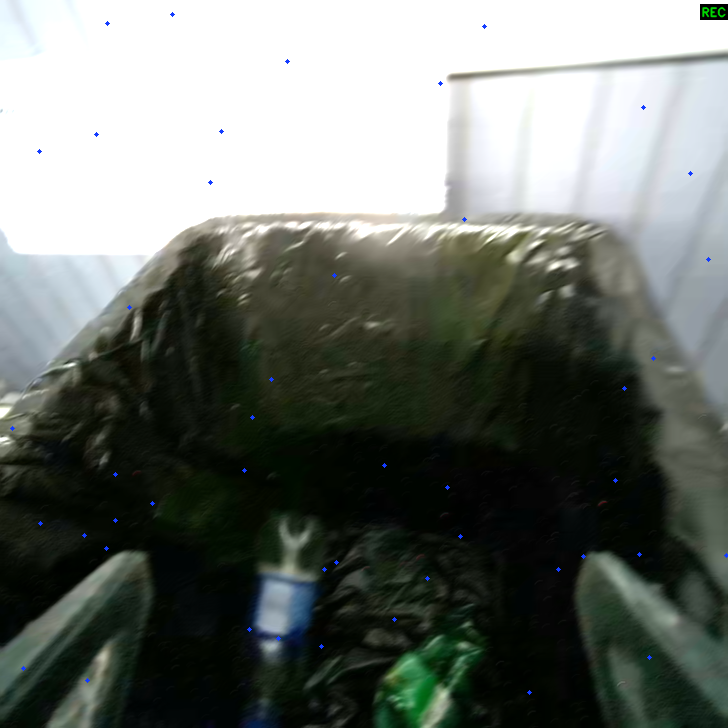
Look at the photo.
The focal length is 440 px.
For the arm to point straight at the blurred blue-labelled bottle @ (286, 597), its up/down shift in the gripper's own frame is 13.2 inches down.
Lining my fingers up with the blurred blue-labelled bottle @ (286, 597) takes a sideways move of 2.9 inches left.
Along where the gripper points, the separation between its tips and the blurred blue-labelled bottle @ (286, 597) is 8.6 inches.
